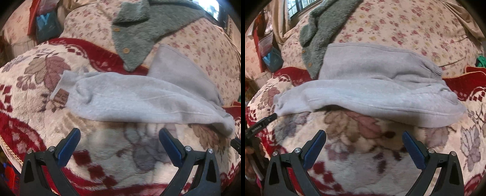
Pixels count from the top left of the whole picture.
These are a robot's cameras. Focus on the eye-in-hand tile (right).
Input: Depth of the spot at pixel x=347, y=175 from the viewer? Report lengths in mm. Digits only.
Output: 127
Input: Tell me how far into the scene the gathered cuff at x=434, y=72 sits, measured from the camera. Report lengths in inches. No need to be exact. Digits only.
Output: 11
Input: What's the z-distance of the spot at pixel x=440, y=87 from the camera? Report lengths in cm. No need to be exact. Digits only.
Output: 15
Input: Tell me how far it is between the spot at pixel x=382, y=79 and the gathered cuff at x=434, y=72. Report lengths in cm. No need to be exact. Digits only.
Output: 22
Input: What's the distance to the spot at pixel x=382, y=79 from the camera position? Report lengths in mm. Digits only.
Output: 293
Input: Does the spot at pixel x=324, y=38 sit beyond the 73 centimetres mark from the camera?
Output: No.
